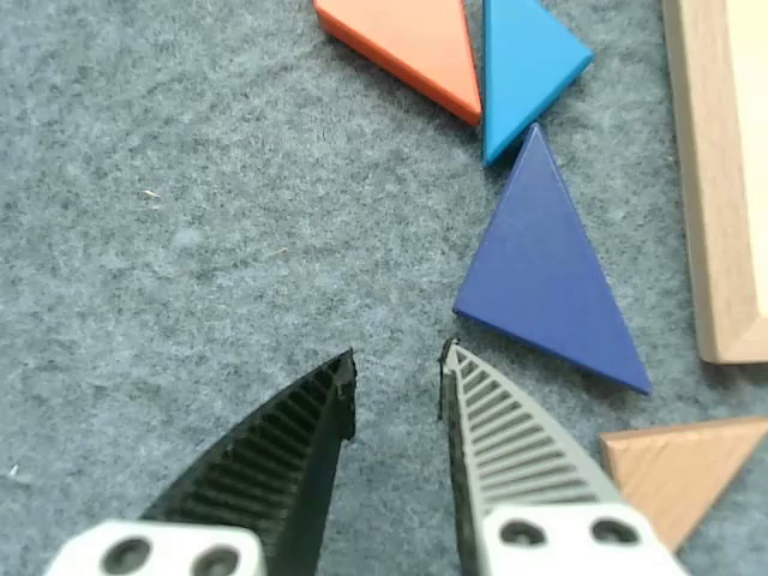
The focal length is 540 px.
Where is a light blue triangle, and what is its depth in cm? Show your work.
Pixel: (534, 57)
Endpoints: (485, 81), (572, 82)
Span in pixels = sqrt((572 - 485)**2 + (82 - 81)**2) = 87 px
Real span ~ 2.0 cm
Distance = focal length * real span / span in pixels = 540 * 2.0 / 87 = 12.4 cm
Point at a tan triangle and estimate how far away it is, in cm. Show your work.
Pixel: (670, 471)
Endpoints: (683, 425), (695, 526)
Span in pixels = sqrt((695 - 683)**2 + (526 - 425)**2) = 102 px
Real span ~ 2.1 cm
Distance = focal length * real span / span in pixels = 540 * 2.1 / 102 = 11.1 cm
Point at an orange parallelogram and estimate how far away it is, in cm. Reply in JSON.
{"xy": [417, 39], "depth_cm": 12.8}
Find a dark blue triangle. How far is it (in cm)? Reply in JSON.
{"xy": [534, 285], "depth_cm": 12.2}
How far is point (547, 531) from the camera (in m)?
0.067
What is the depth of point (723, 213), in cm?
11.9
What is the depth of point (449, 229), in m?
0.135
